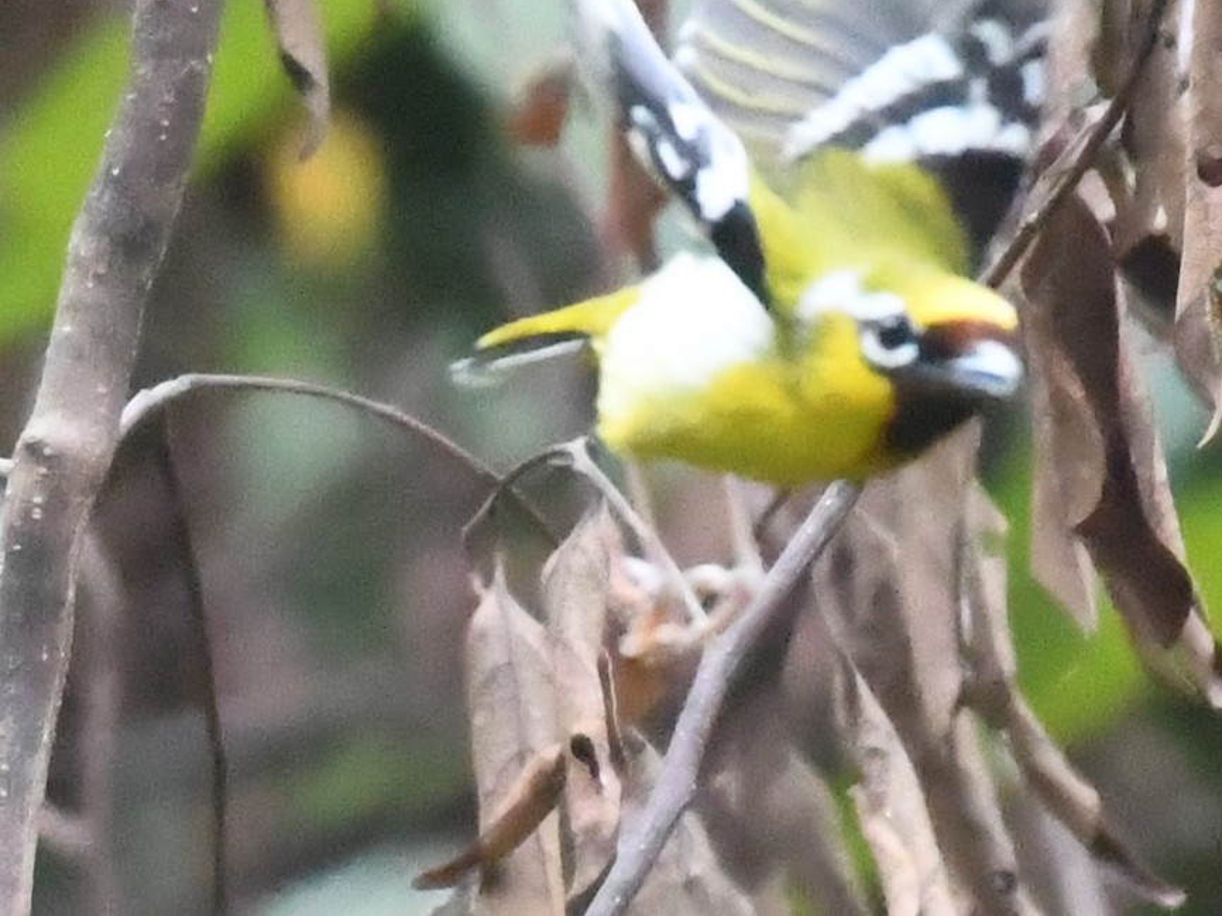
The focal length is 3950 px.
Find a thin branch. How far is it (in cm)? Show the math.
Location: (329, 393)
Edges: (143, 390), (545, 518)
Span in pixels = sqrt((545 - 143)^2 + (518 - 390)^2) = 422 px
Physical span ≈ 5.2 cm
Depth = focal length * physical span / span in pixels = 3950 * 5.2 / 422 = 48.7 cm
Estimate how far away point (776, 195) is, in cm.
55.4
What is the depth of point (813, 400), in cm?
51.2
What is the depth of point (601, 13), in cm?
48.0
